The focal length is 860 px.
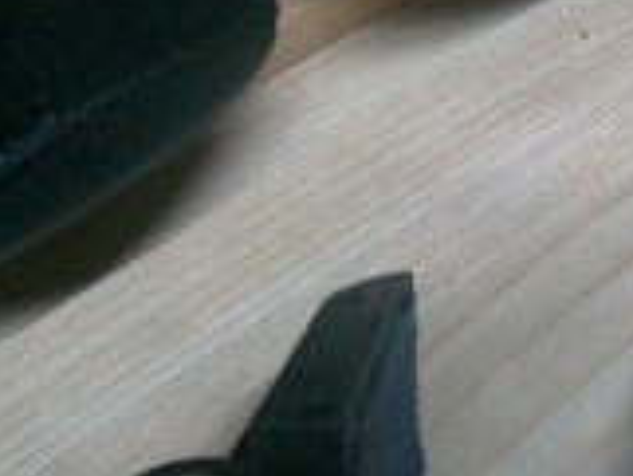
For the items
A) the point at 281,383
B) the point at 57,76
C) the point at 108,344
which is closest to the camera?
the point at 281,383

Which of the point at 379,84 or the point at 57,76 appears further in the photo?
the point at 379,84

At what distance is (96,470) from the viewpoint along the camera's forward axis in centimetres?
11.3

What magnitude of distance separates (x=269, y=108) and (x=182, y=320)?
0.039m

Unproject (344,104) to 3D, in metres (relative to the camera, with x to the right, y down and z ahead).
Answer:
(0.005, -0.021, 0.142)

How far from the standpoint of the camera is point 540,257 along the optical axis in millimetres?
119

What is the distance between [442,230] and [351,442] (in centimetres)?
6.1

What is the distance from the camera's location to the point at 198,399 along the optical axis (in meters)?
0.116

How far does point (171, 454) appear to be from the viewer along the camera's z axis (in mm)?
112

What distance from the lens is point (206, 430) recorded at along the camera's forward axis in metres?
0.113

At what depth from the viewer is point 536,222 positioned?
12.3cm

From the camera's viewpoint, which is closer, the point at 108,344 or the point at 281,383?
the point at 281,383

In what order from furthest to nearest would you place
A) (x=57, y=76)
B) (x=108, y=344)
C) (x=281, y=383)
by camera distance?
1. (x=108, y=344)
2. (x=57, y=76)
3. (x=281, y=383)

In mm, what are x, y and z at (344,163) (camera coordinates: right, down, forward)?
(5, -11, 135)

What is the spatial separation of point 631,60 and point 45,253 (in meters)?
0.095

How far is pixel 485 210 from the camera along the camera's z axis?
0.126 metres

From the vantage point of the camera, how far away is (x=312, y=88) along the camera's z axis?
14.5 centimetres

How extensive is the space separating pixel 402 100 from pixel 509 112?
0.056 feet

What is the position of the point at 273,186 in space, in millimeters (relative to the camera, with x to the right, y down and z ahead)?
(-6, -7, 135)

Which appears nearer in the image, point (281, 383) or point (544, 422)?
point (281, 383)

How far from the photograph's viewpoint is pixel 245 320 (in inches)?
4.80

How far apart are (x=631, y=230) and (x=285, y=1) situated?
0.216 feet

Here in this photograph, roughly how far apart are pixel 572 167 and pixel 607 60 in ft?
0.077
